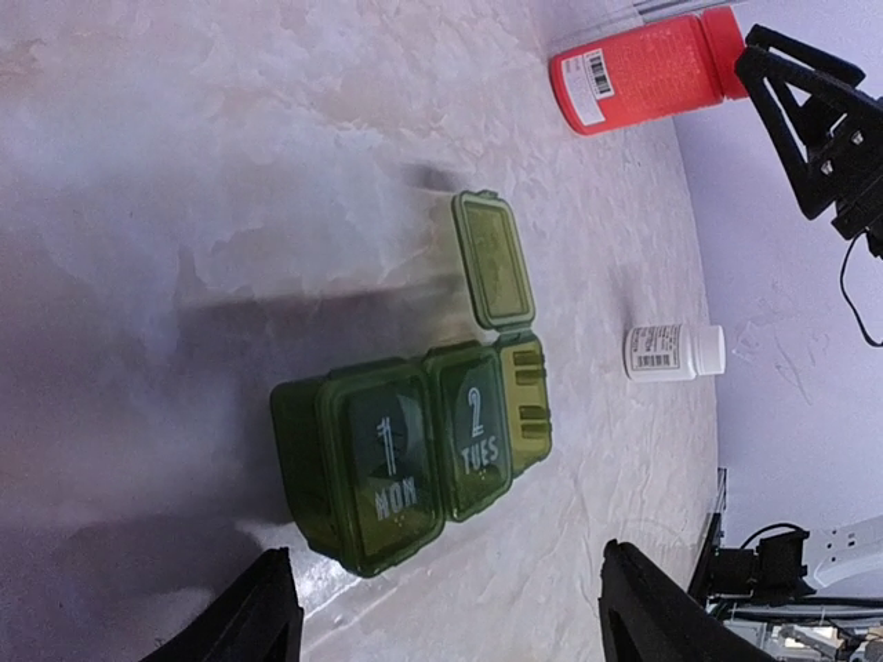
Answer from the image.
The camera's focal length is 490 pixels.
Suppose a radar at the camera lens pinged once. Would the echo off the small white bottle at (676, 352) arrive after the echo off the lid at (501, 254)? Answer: yes
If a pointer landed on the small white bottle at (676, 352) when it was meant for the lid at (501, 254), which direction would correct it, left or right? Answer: left
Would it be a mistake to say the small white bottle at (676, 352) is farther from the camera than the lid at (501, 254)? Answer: no
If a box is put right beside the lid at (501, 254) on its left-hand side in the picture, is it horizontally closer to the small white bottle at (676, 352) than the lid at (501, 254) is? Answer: no
